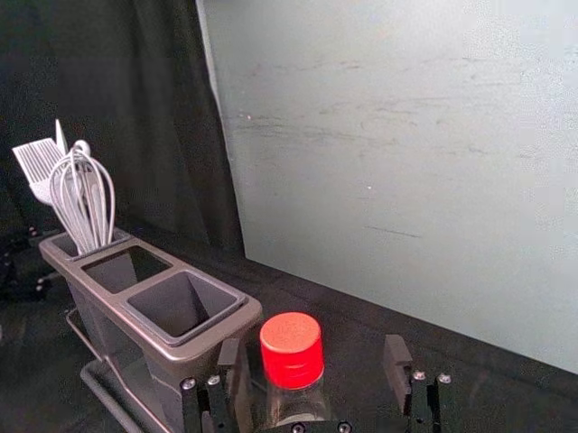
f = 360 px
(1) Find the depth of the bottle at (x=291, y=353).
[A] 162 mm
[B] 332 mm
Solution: A
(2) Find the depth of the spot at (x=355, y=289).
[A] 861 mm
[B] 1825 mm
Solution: A
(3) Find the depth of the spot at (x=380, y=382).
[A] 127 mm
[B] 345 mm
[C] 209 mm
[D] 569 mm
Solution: B
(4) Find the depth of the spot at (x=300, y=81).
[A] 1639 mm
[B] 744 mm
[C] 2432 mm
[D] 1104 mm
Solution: B
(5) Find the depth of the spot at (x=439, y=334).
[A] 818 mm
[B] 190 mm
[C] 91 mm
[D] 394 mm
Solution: D
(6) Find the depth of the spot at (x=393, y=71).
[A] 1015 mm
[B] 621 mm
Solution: B
